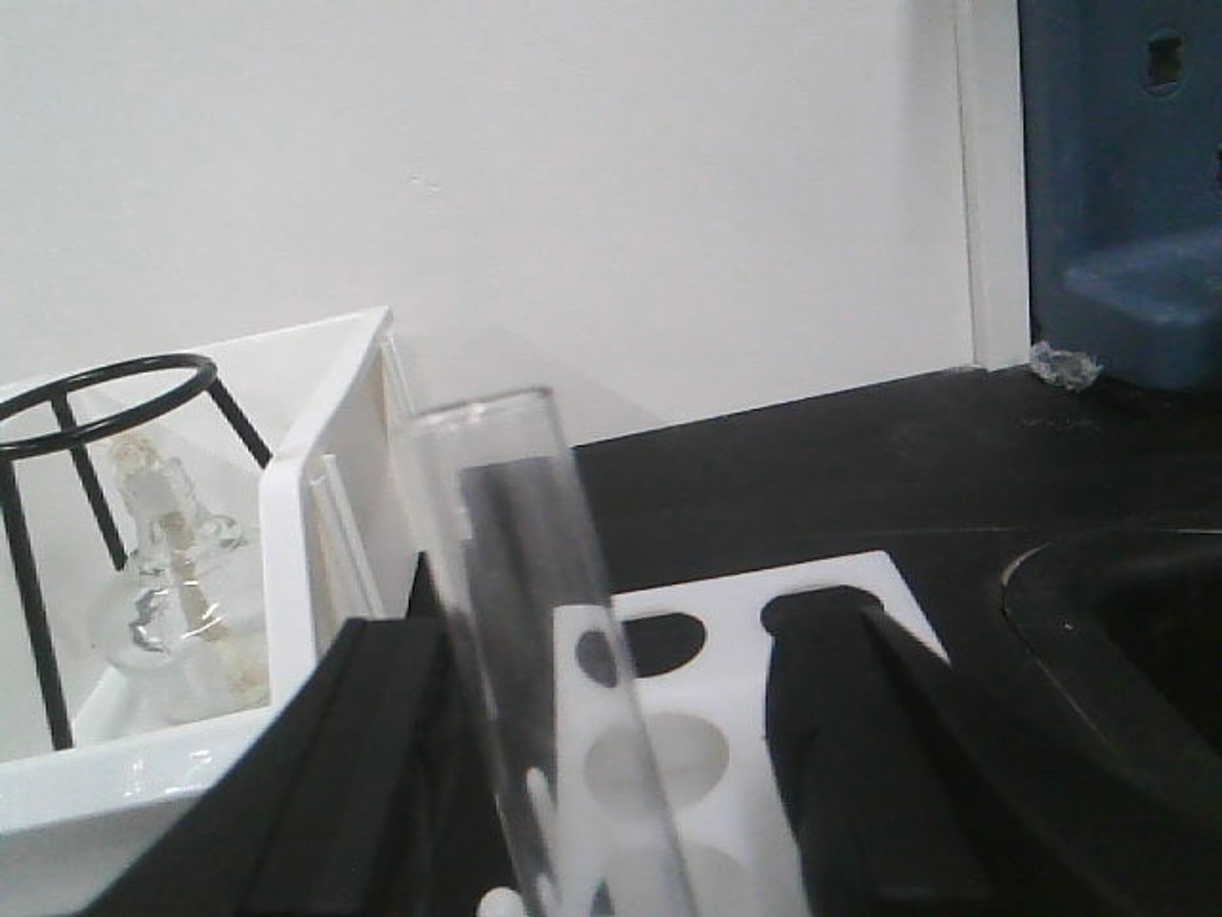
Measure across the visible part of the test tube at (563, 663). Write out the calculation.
Real size ≈ 1.8 cm
Opposite edges: (469, 689), (625, 646)
Size in pixels = √((625 - 469)² + (689 - 646)²) = 162 px
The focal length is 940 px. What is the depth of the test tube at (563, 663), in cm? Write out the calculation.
Depth = focal length × real size / size in pixels = 940 × 1.8 / 162 = 10.4 cm
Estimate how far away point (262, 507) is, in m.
0.257
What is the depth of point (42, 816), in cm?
23.7
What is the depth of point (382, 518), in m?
0.372
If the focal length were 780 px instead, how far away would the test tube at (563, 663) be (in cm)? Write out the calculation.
Depth = focal length × real size / size in pixels = 780 × 1.8 / 162 = 8.7 cm
